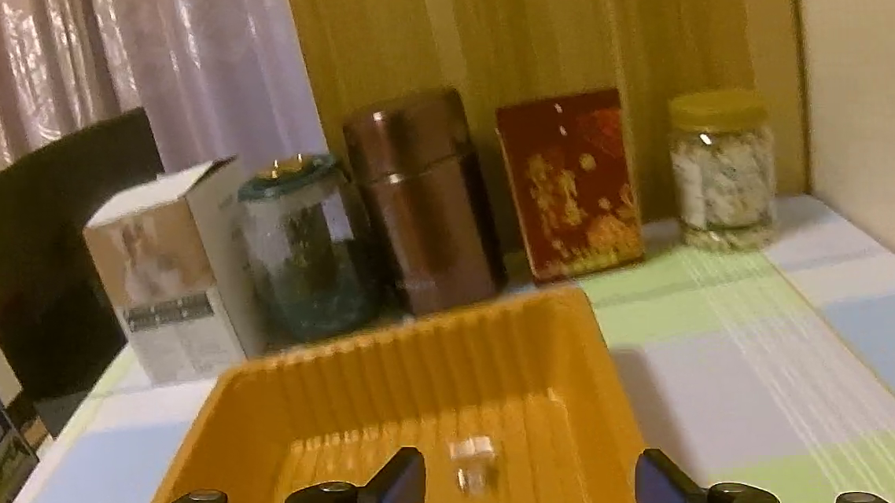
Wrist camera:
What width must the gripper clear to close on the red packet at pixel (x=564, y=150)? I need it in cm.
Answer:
About 10.3 centimetres.
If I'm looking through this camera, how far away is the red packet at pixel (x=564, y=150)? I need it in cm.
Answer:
48.0 centimetres.
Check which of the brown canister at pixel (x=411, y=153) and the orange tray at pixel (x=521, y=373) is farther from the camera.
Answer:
Probably the brown canister.
